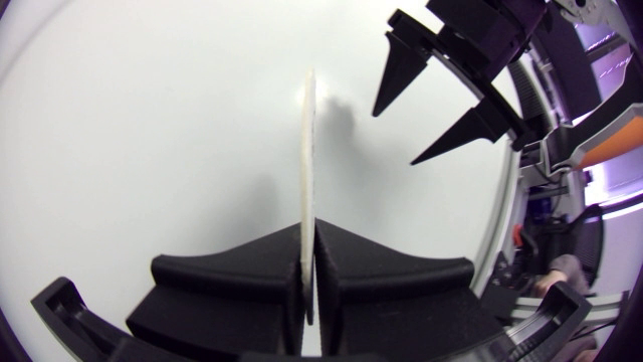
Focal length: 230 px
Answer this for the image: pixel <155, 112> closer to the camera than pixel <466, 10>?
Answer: No
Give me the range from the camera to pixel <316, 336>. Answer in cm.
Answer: 17.7 cm
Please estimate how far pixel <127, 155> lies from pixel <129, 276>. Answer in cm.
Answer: 11.3 cm
